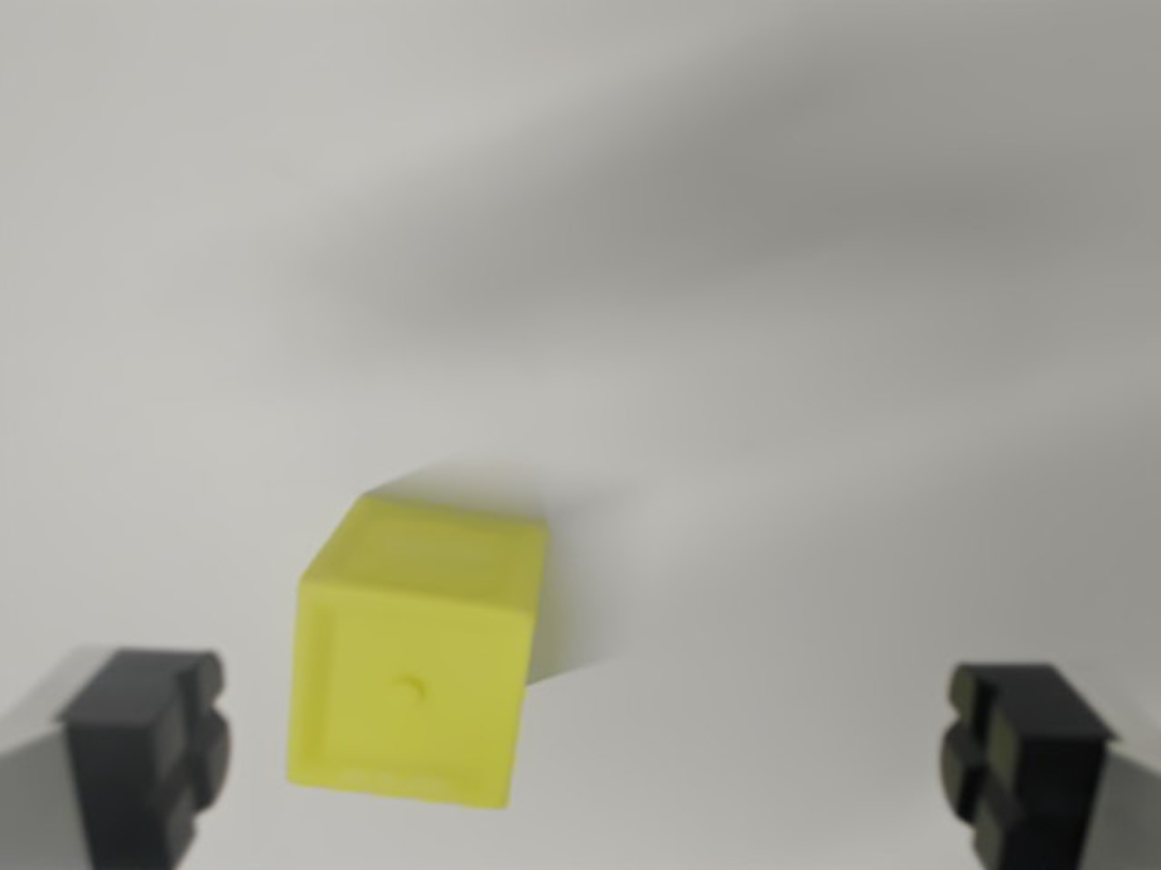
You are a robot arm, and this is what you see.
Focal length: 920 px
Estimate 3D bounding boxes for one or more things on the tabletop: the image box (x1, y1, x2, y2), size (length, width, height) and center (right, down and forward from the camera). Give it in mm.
yellow cube: [288, 495, 548, 808]; [56, 52, 53]; [-39, 52, 238] mm

